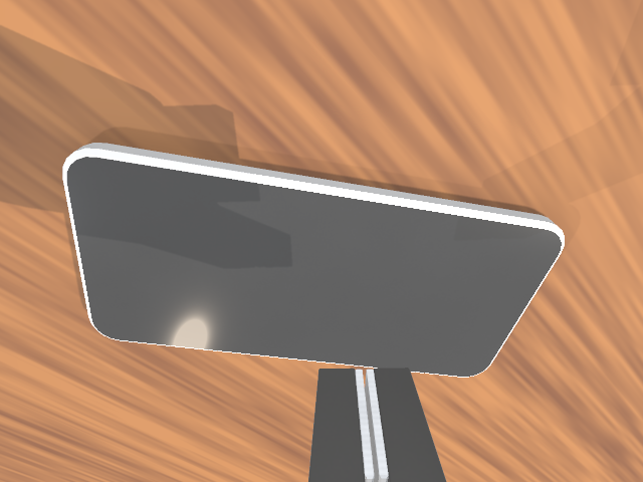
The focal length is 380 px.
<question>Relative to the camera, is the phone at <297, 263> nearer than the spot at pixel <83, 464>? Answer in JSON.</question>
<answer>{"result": true}</answer>
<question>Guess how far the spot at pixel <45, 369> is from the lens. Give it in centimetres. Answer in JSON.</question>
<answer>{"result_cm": 16.5}</answer>
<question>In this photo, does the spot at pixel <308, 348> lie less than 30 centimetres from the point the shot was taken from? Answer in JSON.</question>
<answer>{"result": true}</answer>
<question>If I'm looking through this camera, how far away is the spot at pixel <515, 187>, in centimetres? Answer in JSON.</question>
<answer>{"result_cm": 12.4}</answer>
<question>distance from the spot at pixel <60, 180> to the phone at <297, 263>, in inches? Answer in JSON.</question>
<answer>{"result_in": 3.1}</answer>
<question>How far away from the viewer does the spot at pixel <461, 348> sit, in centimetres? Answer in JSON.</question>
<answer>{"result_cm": 15.3}</answer>
